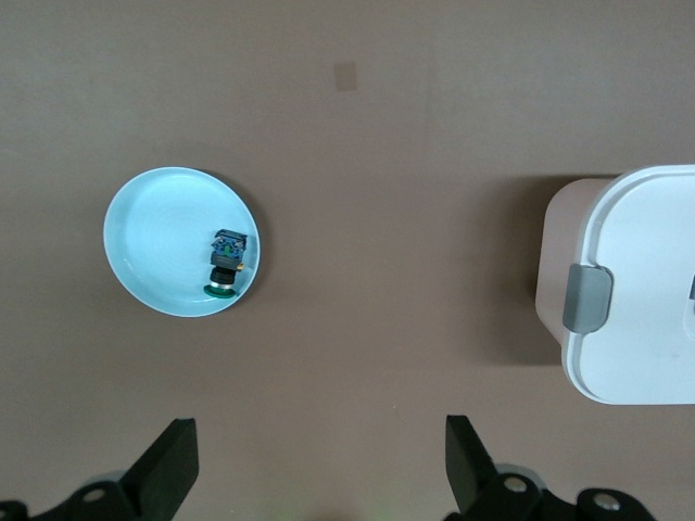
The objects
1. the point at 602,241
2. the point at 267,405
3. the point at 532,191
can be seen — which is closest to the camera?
the point at 602,241

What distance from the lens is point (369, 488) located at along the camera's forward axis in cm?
62.4

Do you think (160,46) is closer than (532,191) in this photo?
Yes

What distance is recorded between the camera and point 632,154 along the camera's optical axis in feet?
1.611

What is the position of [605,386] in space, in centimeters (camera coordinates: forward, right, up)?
(39.8, 24.3, -11.6)

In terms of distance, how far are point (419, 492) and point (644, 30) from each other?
25.88 inches

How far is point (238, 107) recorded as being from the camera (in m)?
0.473

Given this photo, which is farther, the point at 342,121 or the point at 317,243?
the point at 317,243

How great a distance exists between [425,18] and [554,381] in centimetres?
48.6

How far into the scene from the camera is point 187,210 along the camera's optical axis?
1.648 feet

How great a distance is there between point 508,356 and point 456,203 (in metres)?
0.222

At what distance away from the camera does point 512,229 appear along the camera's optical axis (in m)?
0.515

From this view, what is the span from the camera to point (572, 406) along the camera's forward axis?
58.6 centimetres

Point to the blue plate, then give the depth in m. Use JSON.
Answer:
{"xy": [152, 250], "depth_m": 0.515}

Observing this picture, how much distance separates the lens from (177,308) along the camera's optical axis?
0.527m

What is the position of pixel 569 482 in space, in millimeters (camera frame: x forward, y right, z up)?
(622, 326, -325)

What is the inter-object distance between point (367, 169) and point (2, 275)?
1.562 ft

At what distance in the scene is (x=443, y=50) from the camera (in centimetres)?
45.8
